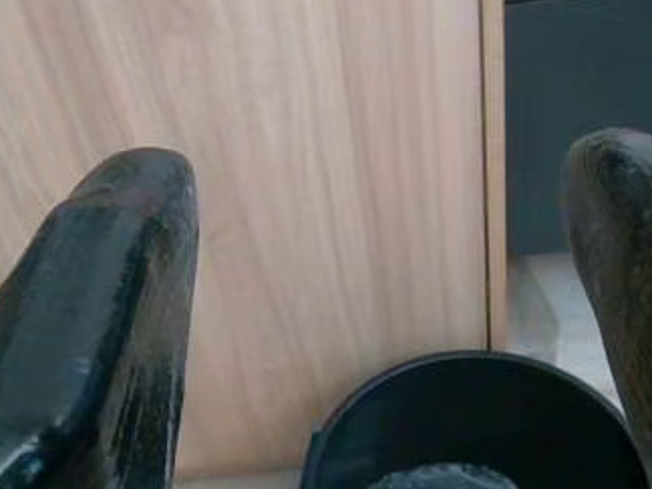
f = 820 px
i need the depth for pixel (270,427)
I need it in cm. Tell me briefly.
About 95.0 cm.
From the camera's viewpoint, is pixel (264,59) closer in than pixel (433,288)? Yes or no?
Yes.
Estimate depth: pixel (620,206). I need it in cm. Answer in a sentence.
It's 8.3 cm away.
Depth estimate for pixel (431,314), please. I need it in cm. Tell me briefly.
Around 83.2 cm.
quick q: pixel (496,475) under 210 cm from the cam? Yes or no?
Yes.
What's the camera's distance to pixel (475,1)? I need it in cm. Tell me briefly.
Approximately 61.8 cm.
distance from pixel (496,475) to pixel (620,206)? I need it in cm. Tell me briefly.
approx 84.4 cm
